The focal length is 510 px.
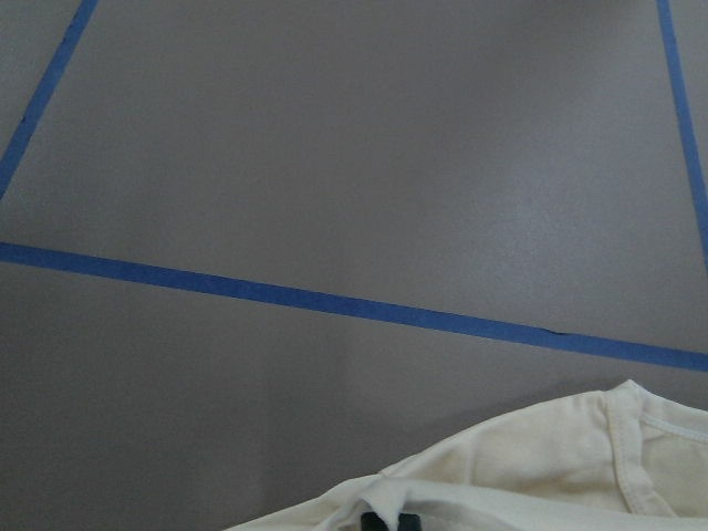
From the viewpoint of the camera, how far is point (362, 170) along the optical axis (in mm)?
297

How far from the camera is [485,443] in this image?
0.23m

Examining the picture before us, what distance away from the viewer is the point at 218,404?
0.781 ft

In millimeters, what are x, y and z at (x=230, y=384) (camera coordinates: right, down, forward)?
(-58, 55, 242)

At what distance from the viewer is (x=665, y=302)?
0.924 ft

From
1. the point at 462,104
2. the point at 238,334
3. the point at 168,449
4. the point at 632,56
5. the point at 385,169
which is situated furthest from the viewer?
the point at 632,56

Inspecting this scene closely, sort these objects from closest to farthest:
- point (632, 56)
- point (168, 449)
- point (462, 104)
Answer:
1. point (168, 449)
2. point (462, 104)
3. point (632, 56)

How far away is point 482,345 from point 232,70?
223 millimetres

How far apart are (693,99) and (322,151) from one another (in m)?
0.26

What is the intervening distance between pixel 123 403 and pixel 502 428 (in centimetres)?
17.5

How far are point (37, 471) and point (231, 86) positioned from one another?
0.23 m

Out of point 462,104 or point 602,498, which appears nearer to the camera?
point 602,498

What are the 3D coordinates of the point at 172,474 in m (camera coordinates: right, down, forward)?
(-0.080, 0.090, 0.225)

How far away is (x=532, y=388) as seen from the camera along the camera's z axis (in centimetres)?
25.5

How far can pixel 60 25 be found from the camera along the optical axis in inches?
12.66

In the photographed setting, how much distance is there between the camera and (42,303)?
0.815ft

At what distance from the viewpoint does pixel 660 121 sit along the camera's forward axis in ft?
1.10

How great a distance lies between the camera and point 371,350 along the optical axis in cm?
25.5

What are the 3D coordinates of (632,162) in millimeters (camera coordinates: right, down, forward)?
(172, -66, 319)

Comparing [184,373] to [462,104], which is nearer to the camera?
[184,373]

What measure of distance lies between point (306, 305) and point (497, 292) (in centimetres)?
10.1

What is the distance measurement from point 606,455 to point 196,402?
0.19 m

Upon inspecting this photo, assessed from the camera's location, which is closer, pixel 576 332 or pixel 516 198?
pixel 576 332
